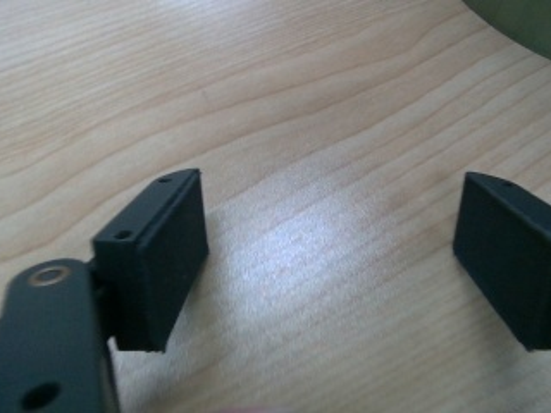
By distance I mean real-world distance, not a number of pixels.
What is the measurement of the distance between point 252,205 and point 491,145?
8.0 centimetres

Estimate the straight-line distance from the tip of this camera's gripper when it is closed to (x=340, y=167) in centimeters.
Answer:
1.2

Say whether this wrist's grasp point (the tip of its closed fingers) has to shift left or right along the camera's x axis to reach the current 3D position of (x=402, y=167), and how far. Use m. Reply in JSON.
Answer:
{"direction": "right", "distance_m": 0.025}

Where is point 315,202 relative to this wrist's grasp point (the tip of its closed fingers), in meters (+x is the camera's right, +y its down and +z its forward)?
(-0.003, 0.003, 0.004)

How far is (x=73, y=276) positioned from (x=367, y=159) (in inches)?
3.31

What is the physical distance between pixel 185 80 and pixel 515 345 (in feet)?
0.425

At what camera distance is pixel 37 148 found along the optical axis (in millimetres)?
124

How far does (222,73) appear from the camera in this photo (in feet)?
0.437

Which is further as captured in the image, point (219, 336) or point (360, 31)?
point (360, 31)

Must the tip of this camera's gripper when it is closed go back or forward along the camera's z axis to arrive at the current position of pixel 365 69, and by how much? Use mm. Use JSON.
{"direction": "forward", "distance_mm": 24}

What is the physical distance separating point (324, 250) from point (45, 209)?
82 millimetres

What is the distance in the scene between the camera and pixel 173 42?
14.0 centimetres

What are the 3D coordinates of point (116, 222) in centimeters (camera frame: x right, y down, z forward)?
(-3.1, 0.3, 7.6)

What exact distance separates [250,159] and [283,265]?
36 mm

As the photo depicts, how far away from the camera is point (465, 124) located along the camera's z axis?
0.390 ft

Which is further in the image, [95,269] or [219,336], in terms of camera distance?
[219,336]

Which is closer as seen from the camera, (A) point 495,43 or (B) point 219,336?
(B) point 219,336

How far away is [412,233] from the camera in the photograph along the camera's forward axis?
0.344 feet

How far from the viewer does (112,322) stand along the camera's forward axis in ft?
0.246

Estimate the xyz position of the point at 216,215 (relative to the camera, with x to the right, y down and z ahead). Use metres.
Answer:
(-0.017, 0.003, 0.111)

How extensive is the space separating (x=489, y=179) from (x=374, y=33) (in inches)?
3.18

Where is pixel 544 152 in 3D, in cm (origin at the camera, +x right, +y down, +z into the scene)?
(8.8, -1.8, 11.3)

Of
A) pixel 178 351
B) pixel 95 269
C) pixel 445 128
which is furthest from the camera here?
pixel 445 128

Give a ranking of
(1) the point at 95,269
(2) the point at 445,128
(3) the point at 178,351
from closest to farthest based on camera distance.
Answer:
(1) the point at 95,269 → (3) the point at 178,351 → (2) the point at 445,128

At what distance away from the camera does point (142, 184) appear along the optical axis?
11.7 centimetres

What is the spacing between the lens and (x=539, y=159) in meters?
0.112

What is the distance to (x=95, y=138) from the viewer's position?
0.125 m
